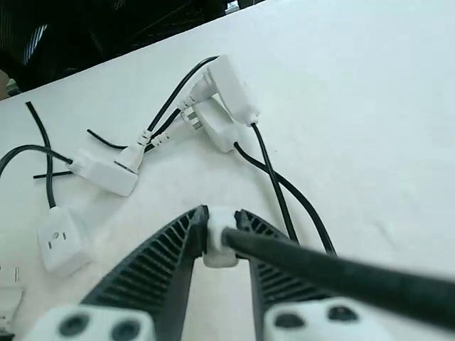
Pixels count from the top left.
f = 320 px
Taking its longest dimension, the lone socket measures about 5.3 cm.
